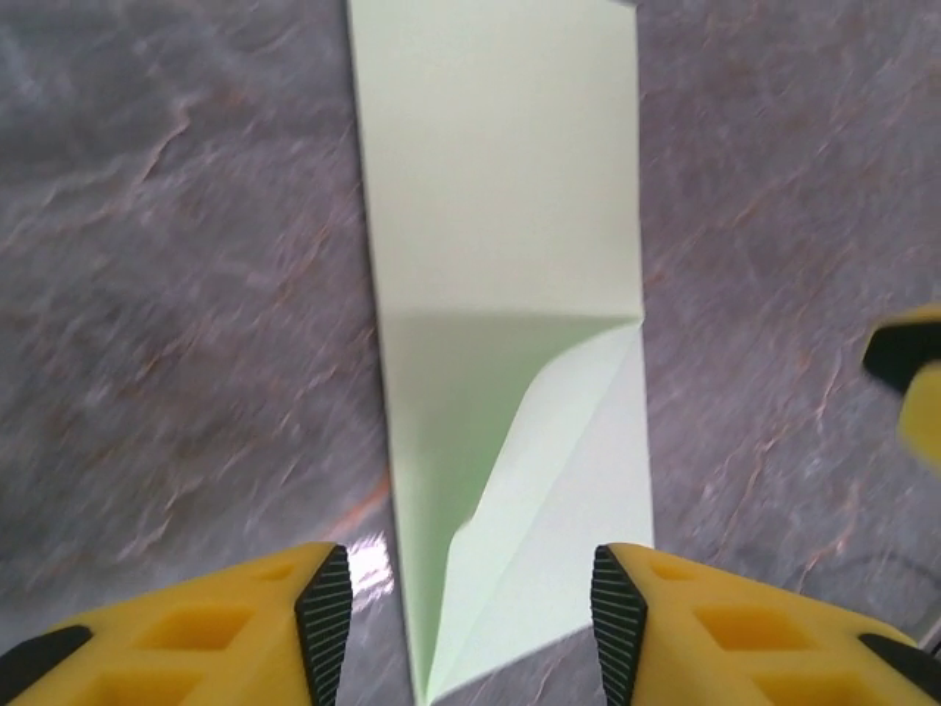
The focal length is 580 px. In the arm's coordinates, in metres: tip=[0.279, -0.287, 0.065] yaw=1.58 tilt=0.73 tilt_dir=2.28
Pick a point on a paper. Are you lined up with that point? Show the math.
Paper: at (497, 103)
Going straight down, the gripper lands at: (345, 499)
Gap right in the image ≈ 0.045 m
Gap up in the image ≈ 0.105 m
Image right, in the arm's axes = (cos(yaw), sin(yaw)) = (cos(1.58), sin(1.58)) = (-0.009, 1.000)
Image up, in the arm's axes = (-sin(yaw), cos(yaw)) = (-1.000, -0.009)
Move = gap right × image right + gap up × image up = 0.045 × (-0.009, 1.000) + 0.105 × (-1.000, -0.009) = (-0.105, 0.044) m
New position = tip + move = (0.279, -0.287) + (-0.105, 0.044) = (0.174, -0.243) m
Distance to move = √((-0.105)² + 0.044²) = 0.114 m
Lined up (within 0.02 m)? 0.114 ≥ 0.02, so no
